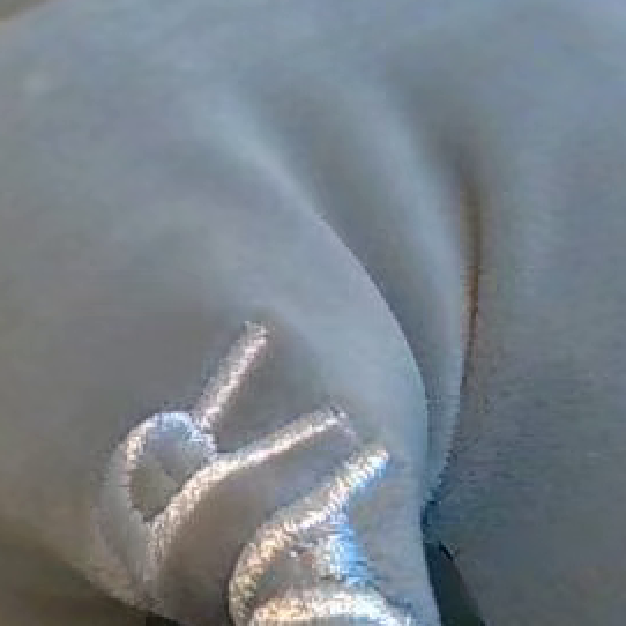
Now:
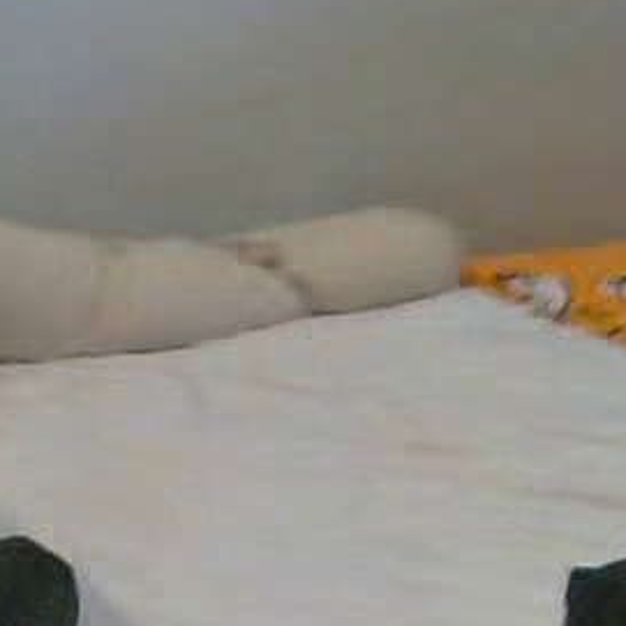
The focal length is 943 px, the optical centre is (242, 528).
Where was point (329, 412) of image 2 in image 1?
out of view
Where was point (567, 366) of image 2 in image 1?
hidden
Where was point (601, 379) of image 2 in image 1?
hidden
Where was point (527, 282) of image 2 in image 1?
hidden
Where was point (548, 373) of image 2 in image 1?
hidden
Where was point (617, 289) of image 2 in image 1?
hidden
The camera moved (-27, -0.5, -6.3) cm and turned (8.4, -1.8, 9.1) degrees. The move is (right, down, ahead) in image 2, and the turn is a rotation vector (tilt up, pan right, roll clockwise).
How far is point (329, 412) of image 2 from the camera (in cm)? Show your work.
In image 1: out of view, so can't triangulate
Depth ≈ 85.0 cm
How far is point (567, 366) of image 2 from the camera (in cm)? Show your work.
In image 1: hidden, so can't triangulate
Depth ≈ 90.7 cm
